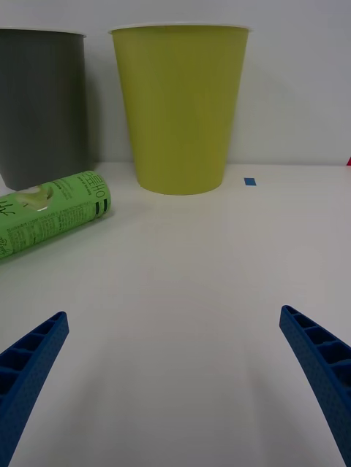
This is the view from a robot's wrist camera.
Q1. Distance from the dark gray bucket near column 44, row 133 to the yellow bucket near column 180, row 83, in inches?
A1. 8.9 inches.

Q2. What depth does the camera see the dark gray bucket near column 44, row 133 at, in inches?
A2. 17.5 inches.

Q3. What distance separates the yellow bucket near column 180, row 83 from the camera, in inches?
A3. 14.7 inches.

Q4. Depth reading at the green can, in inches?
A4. 12.3 inches.

